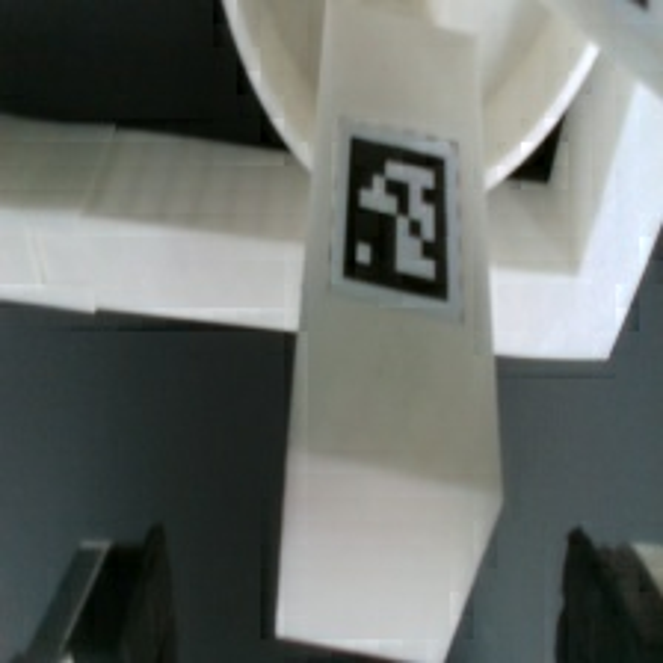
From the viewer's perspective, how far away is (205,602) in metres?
0.272

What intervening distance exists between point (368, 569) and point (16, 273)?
13.0 cm

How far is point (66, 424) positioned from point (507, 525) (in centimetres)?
21.7

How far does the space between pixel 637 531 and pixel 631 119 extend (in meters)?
0.165

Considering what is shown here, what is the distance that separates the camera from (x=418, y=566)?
0.083m

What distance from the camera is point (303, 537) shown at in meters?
0.080

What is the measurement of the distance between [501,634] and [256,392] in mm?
176

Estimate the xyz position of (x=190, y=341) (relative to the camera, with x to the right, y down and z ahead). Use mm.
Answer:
(-62, 4, 198)

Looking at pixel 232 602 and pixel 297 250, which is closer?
pixel 297 250

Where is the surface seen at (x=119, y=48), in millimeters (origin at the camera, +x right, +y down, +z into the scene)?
(-70, -51, 152)

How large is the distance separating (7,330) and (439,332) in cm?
19.4

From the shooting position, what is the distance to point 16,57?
15.4 cm

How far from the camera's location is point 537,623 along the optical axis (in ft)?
0.902

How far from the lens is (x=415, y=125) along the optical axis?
9.6 centimetres

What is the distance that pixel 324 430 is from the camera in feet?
0.243

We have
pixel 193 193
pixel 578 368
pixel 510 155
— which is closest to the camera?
pixel 510 155

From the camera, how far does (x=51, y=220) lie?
14.2 centimetres

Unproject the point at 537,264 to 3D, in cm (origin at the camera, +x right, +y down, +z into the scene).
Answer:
(6.2, -1.1, 14.4)

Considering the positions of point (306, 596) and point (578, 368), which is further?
point (578, 368)

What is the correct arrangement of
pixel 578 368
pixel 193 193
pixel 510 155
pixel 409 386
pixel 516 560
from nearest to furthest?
pixel 409 386, pixel 510 155, pixel 193 193, pixel 578 368, pixel 516 560

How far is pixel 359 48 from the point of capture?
10.0 cm

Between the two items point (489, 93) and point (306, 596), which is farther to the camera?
point (489, 93)

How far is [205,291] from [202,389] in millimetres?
65
